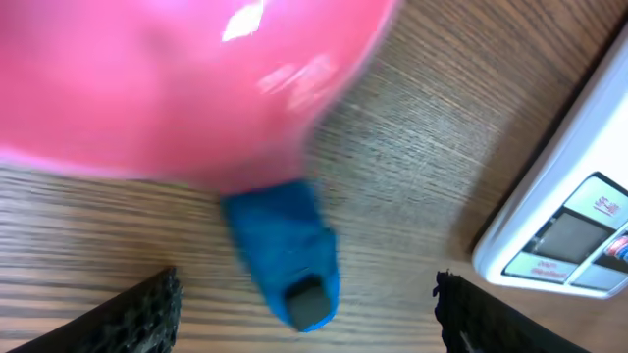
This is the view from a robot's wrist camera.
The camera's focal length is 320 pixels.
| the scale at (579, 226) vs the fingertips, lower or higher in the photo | higher |
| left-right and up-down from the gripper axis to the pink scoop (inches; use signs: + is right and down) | [-1.2, -2.4] |
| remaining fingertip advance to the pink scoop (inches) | 0.2 |
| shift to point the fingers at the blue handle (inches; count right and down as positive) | [-0.3, -0.3] |
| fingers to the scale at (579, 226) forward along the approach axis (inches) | 1.8 |
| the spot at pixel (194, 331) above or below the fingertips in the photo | below |
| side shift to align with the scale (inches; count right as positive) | 4.6 |
